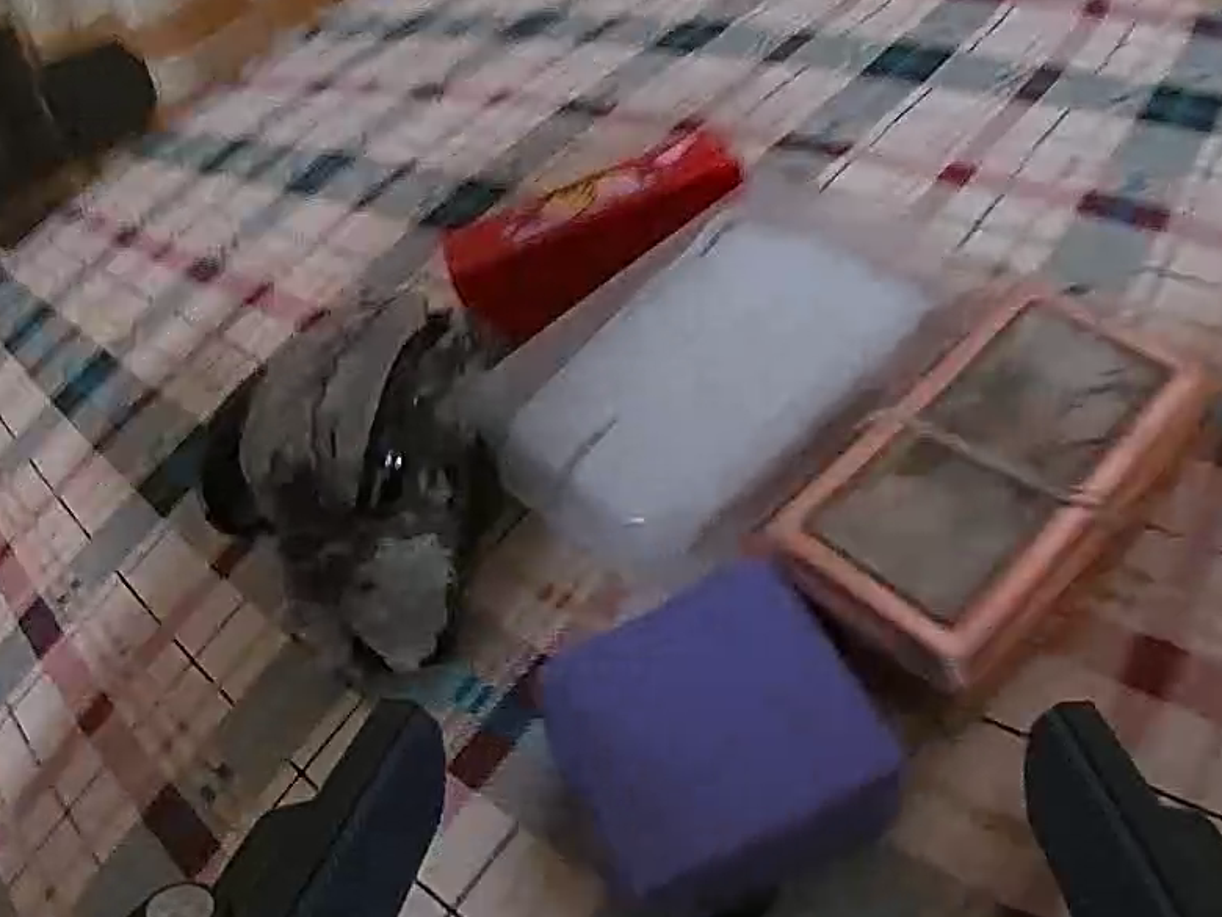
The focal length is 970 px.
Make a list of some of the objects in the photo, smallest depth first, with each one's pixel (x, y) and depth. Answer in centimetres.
black gray crumpled object: [357, 447], 13.2 cm
pink framed box: [967, 508], 13.6 cm
clear plastic white case: [657, 422], 15.3 cm
red small box: [517, 268], 18.4 cm

